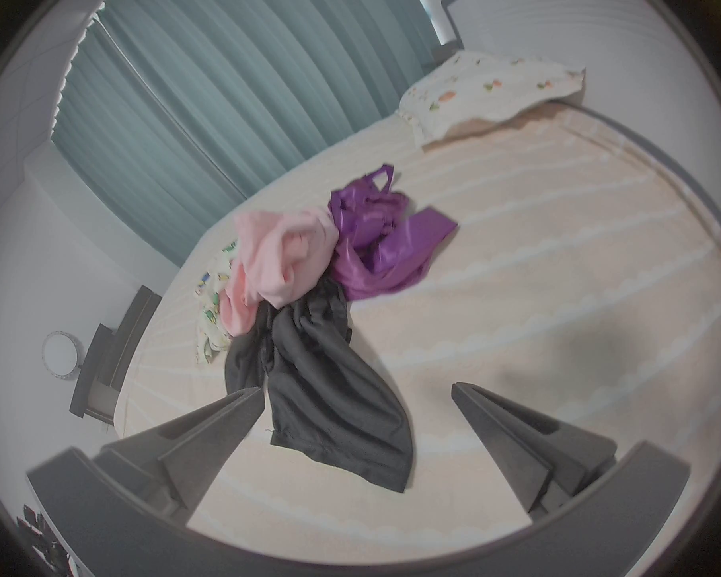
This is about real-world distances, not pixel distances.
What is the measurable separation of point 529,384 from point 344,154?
2.652 ft

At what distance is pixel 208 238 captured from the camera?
1.097 metres

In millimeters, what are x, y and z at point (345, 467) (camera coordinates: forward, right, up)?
(146, -12, -157)

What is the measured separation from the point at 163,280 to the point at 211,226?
1116 mm

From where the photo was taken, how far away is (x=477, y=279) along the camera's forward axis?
19.7cm

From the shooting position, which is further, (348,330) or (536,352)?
(348,330)

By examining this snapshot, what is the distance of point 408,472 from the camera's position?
0.124m

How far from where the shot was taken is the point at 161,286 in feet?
6.199

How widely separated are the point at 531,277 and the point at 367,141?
72.0 cm

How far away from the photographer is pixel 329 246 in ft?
0.822

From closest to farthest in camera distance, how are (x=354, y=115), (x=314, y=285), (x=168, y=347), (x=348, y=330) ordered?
1. (x=348, y=330)
2. (x=314, y=285)
3. (x=168, y=347)
4. (x=354, y=115)

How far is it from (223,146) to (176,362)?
1.516 metres

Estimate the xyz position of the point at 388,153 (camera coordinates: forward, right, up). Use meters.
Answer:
(0.488, 0.078, 0.360)

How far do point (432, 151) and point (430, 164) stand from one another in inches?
2.49

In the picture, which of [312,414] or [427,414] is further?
[312,414]

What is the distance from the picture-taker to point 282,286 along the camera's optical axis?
0.645 feet

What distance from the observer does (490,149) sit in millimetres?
309

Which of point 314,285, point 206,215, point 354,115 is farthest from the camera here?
point 206,215

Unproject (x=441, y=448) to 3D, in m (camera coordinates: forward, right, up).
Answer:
(0.129, 0.064, -0.123)

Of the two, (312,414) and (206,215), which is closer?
(312,414)

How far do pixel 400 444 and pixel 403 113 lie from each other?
98.6 cm

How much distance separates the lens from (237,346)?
25.3 centimetres

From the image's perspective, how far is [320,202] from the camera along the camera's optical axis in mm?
485
